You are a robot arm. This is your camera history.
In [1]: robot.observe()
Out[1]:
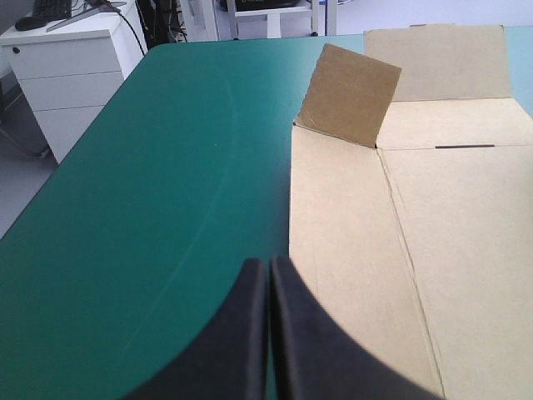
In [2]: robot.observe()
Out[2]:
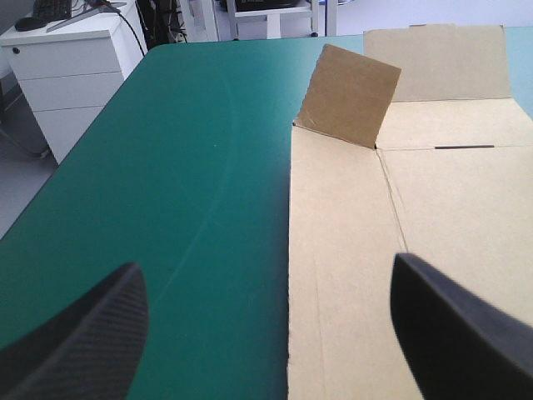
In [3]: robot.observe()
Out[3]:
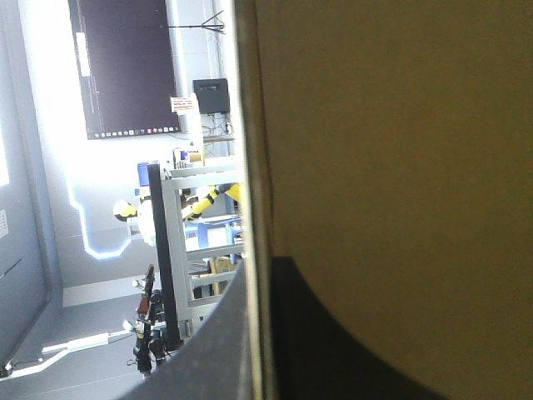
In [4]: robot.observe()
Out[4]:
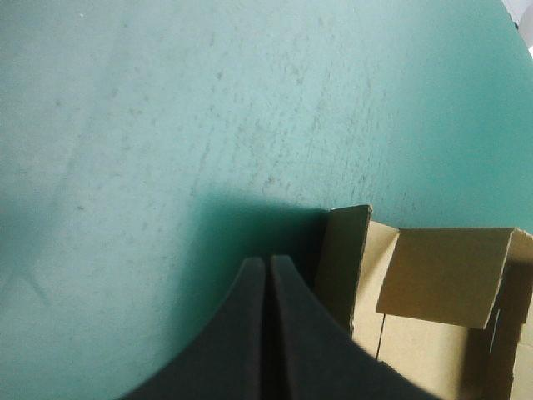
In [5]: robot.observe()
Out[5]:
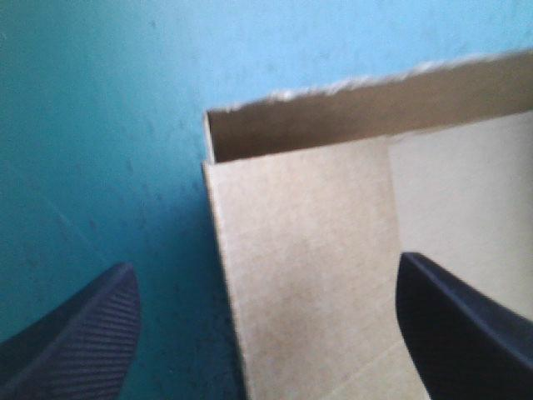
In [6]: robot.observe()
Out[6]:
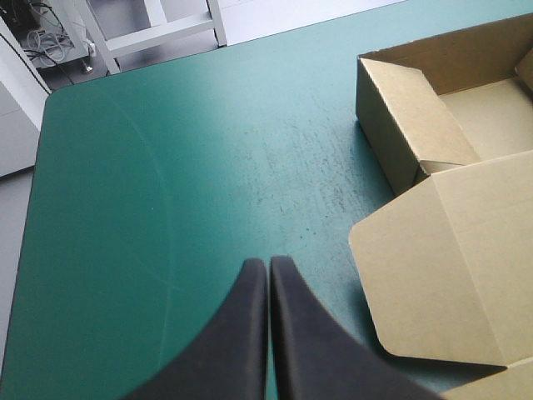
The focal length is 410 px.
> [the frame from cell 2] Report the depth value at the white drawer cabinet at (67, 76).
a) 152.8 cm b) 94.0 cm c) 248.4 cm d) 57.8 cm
a
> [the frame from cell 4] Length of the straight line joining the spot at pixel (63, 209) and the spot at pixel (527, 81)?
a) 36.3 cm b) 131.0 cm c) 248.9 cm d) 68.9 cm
d
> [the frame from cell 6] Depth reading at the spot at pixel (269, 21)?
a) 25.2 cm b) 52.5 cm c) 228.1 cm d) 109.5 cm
c
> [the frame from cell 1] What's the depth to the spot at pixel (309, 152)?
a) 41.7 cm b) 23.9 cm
a
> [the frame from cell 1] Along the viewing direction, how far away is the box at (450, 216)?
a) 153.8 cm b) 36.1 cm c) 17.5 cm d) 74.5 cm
b
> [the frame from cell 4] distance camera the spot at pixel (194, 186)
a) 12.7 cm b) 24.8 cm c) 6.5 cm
b
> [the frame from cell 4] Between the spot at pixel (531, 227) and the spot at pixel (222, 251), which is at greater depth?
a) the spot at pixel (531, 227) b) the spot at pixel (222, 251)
a
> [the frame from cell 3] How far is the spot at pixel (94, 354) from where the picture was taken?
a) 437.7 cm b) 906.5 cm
a
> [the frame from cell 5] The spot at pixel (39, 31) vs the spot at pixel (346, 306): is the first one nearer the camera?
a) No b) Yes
a
